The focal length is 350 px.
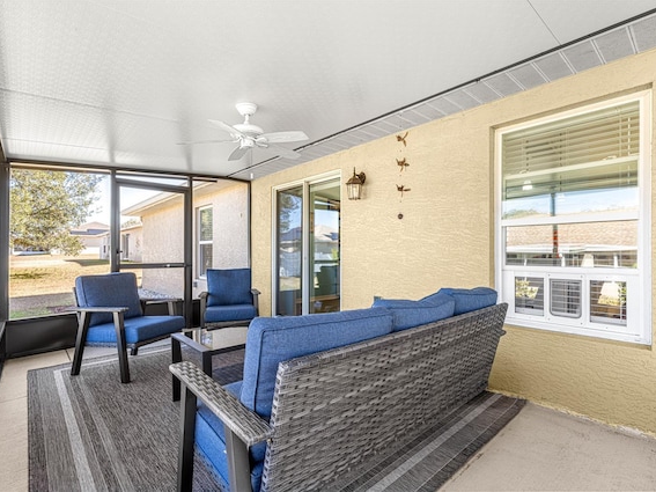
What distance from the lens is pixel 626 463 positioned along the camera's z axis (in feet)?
6.29

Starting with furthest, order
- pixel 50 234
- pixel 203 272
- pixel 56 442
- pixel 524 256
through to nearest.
pixel 203 272 → pixel 50 234 → pixel 524 256 → pixel 56 442

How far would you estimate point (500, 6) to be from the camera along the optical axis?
176cm

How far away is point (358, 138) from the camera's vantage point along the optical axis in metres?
3.83

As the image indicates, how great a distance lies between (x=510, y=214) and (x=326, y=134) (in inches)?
77.8

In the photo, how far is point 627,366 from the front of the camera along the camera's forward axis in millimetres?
2230

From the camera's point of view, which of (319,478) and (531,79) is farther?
(531,79)

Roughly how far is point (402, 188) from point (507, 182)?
993 millimetres

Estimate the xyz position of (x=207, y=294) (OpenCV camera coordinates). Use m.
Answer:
(-1.58, 0.64, 4.55)

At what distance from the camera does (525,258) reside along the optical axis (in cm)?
280

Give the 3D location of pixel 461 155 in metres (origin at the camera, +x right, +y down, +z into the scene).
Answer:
(1.18, -0.80, 3.07)

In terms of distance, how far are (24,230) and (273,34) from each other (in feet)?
13.6

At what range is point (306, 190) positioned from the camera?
501 centimetres

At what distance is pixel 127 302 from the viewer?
3.76 meters

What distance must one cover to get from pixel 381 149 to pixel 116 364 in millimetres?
3618

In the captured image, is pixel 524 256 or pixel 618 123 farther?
pixel 524 256

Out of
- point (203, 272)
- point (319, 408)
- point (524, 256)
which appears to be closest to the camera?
point (319, 408)

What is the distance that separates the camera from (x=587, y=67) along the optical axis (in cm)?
235

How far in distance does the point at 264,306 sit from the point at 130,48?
4157 millimetres

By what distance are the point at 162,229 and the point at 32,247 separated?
1.53 meters

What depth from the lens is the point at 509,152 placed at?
2.90 m

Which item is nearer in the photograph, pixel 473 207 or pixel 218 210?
pixel 473 207

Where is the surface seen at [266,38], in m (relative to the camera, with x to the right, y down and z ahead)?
(-0.35, -1.19, 1.99)
